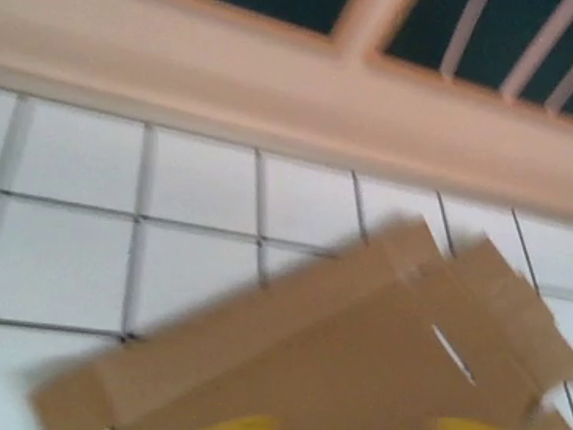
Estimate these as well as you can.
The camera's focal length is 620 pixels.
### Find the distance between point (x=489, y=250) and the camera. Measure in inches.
24.3 in

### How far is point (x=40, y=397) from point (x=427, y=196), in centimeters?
40.5 cm

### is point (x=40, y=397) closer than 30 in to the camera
yes

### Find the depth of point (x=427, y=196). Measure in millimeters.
635 mm

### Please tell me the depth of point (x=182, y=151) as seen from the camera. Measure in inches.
21.6 in

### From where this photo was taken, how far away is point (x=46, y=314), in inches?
16.8 in

